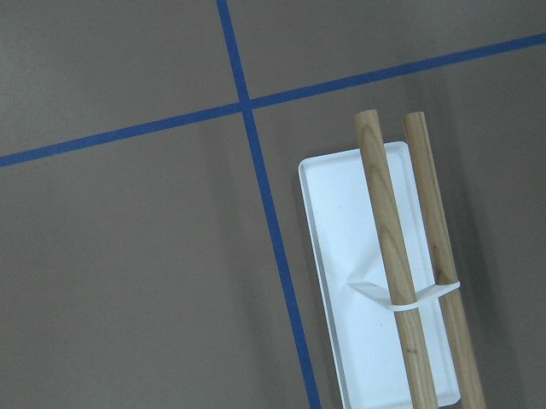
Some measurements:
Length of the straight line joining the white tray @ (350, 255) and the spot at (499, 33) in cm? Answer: 26.1
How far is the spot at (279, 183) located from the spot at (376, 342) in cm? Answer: 17.1
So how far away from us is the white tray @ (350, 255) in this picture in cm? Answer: 36.9
